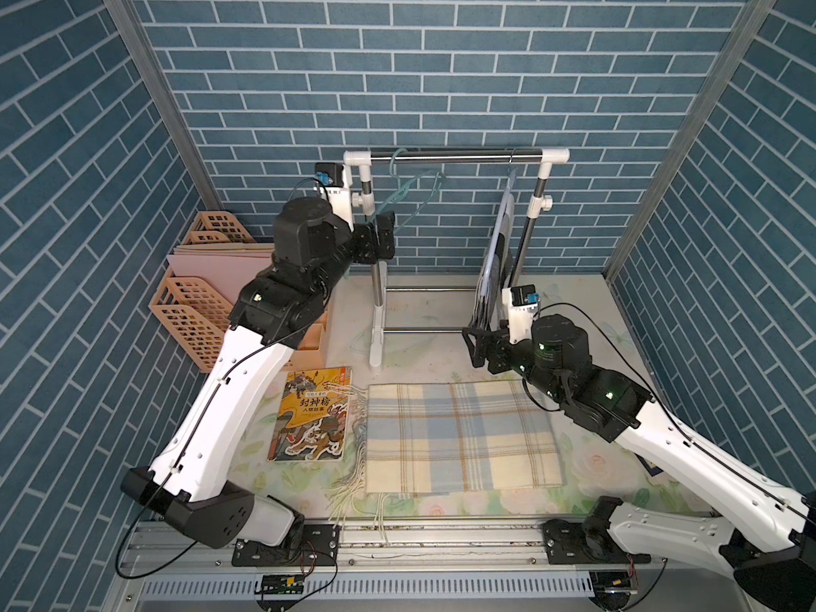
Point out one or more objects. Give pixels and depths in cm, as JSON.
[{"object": "green clothes hanger", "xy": [385, 207], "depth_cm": 78.3}, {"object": "pastel plaid scarf", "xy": [410, 437], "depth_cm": 88.2}, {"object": "black white checkered scarf", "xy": [497, 250], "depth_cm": 76.8}, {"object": "orange plastic file organizer", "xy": [187, 320], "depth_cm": 83.5}, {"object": "white steel clothes rack", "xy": [379, 327], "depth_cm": 105.5}, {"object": "aluminium base rail", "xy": [378, 568], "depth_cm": 73.7}]
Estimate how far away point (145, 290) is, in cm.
79.8
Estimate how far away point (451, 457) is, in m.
0.849
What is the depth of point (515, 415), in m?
0.918
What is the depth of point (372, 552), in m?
0.749
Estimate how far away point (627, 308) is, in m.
1.198
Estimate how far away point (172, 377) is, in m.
0.892
